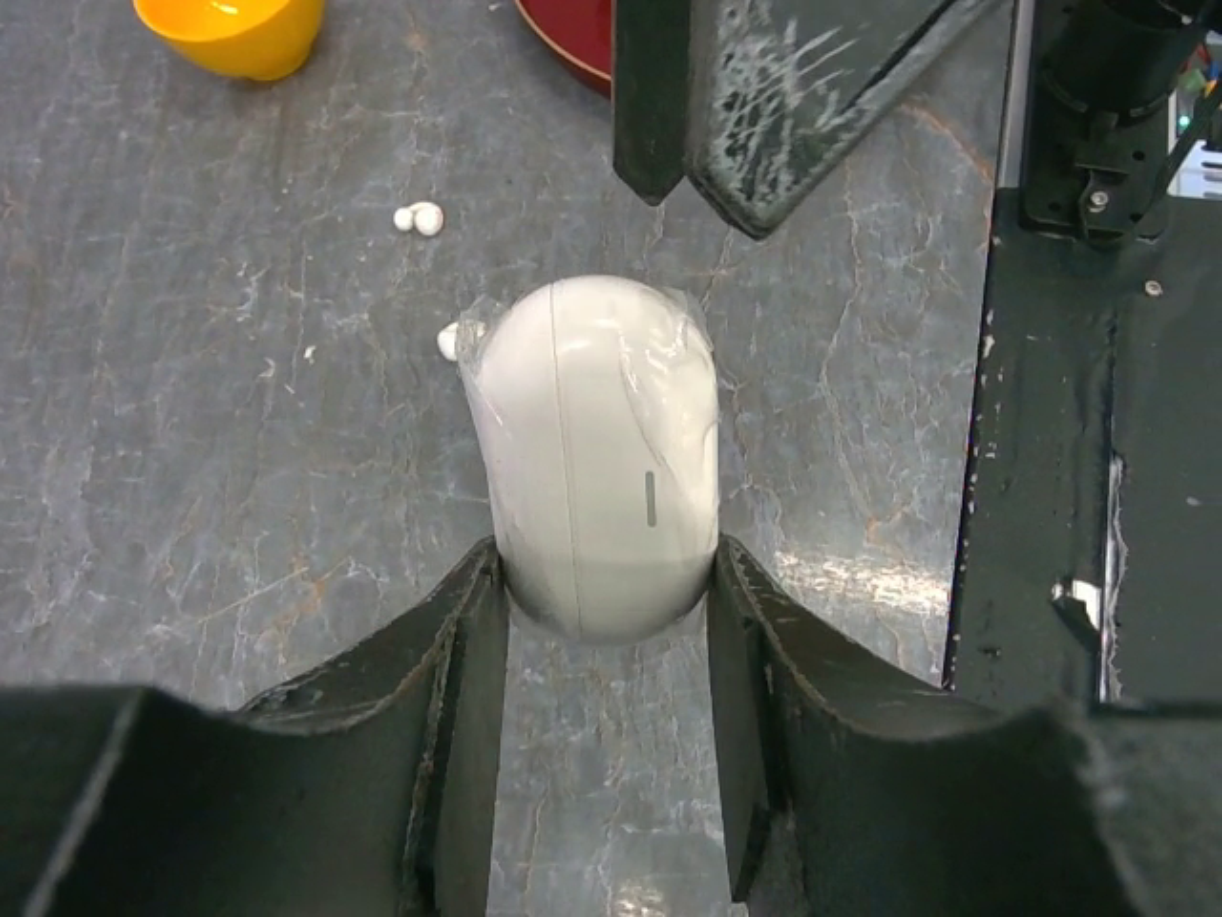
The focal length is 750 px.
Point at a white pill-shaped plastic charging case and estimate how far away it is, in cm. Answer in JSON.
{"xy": [592, 381], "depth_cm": 11.3}
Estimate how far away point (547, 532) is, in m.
0.122
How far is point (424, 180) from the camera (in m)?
0.448
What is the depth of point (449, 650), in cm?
10.0
